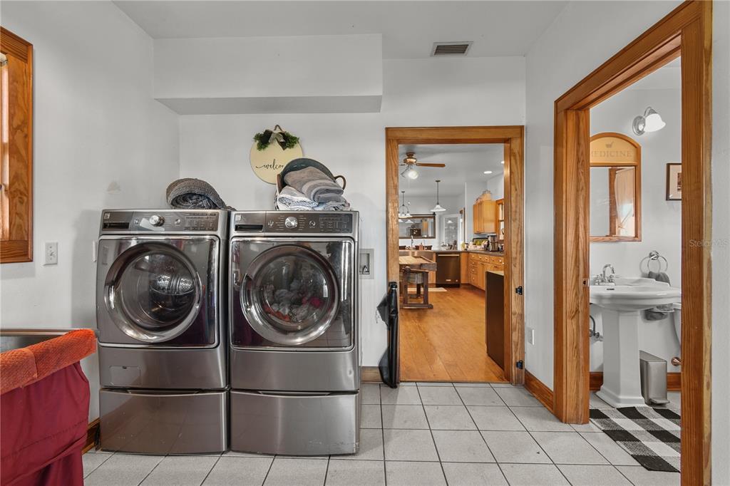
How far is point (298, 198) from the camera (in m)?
1.907
